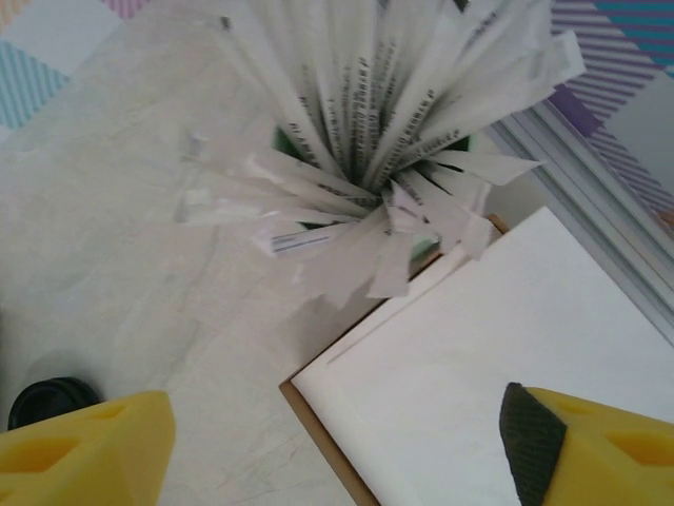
How far in front of the tool tip does the brown tray at x=329, y=447 sit along the approach axis, ignoring sideways offset in millimeters? Digits only. 148
How much left-right adjustment before the fingers are lined up with the brown tray at x=329, y=447 in millimeters? left by 4
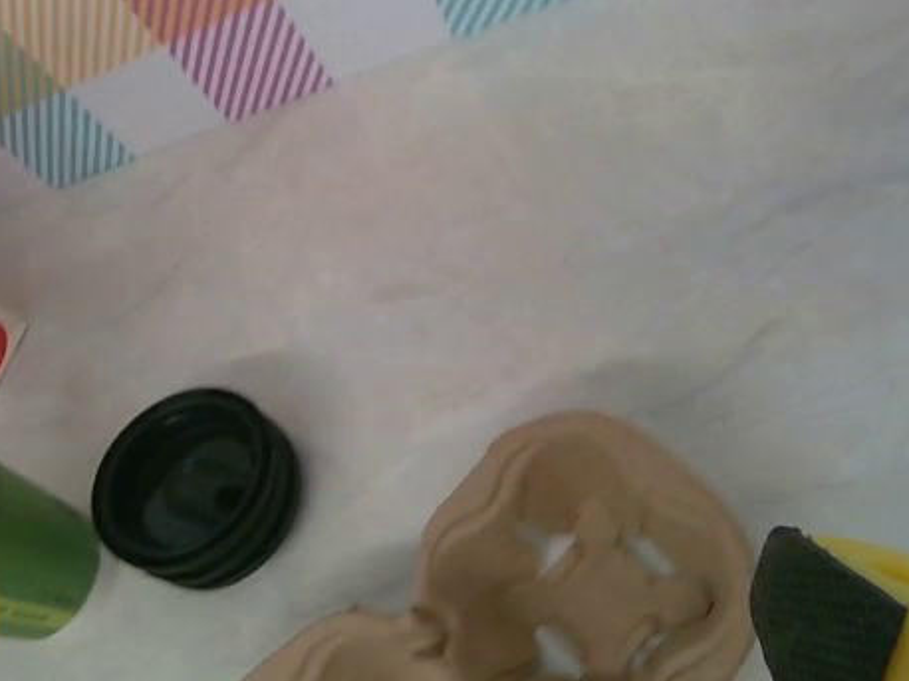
How far in front of the tool tip does the carrier at x=532, y=602 sit along the approach axis, ignoring sideways offset in millimeters? Digits only. 148
How much left-right adjustment before the fingers are lined up with the lid at x=197, y=487 in millimeters? left by 83
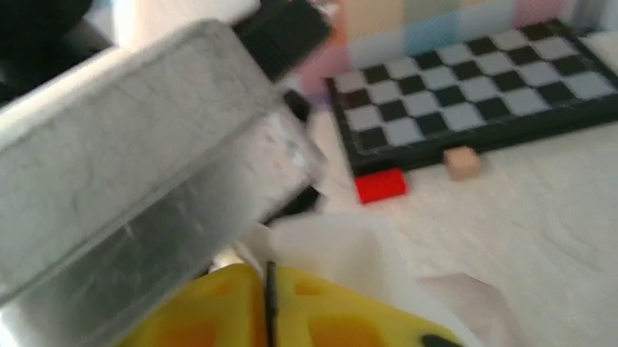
How far in front of the tool tip does the white paper at x=351, y=248 sit along the approach axis, ignoring sideways offset in millimeters? Digits only. 15
How much left-right adjustment before the fingers are lined up with the white paper at x=351, y=248 in millimeters? right by 22
